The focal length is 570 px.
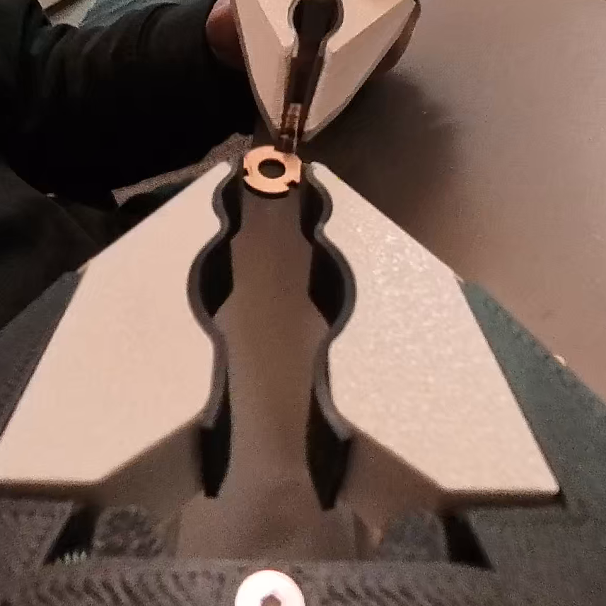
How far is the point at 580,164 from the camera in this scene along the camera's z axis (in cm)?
19.8

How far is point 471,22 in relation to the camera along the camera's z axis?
27.1 centimetres

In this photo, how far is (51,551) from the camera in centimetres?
6.1

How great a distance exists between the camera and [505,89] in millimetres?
235

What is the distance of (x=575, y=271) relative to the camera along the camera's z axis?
7.03 inches

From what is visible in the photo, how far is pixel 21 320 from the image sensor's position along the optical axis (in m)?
0.084
